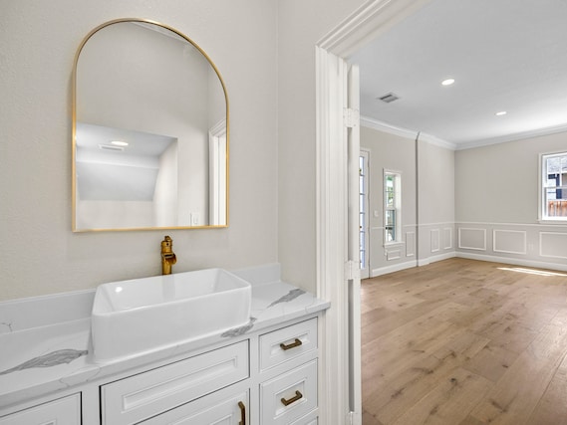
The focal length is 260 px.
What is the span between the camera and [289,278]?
5.24 feet

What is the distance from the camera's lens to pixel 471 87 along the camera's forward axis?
130 inches

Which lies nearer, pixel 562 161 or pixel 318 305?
pixel 318 305

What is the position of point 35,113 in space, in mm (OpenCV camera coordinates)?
(-1014, -406, 1118)

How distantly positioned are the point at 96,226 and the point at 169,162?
451mm

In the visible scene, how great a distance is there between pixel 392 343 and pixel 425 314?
948 mm

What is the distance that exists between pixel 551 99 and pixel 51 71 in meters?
5.62

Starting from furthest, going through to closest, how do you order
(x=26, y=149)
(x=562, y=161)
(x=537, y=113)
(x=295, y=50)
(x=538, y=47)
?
(x=562, y=161) → (x=537, y=113) → (x=538, y=47) → (x=295, y=50) → (x=26, y=149)

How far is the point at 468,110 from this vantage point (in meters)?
4.14

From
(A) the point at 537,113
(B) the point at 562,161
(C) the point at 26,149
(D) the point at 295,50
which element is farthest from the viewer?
(B) the point at 562,161

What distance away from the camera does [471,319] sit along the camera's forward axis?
2.88 meters

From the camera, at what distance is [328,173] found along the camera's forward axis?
4.28 feet

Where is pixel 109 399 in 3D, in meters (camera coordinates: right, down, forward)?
(-0.54, 0.58, 0.83)

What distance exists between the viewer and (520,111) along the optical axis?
13.7 ft

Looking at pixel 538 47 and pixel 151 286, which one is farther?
pixel 538 47

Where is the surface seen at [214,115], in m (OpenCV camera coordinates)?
(-0.39, -0.55, 1.51)

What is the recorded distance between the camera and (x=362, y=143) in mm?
4527

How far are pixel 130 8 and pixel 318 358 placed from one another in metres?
1.94

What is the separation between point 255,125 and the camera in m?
1.64

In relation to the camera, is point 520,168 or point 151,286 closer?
point 151,286

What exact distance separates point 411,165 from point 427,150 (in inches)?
32.7

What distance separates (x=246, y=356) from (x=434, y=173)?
632 cm

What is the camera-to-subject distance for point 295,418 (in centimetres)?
121
